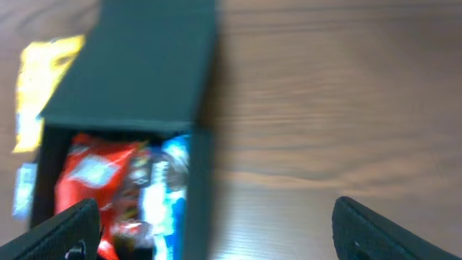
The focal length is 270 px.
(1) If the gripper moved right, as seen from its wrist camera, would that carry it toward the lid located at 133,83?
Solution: No.
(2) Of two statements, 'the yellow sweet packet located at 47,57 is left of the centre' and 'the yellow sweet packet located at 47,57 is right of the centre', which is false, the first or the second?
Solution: The second.
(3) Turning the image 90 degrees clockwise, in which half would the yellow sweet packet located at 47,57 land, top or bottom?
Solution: Top.
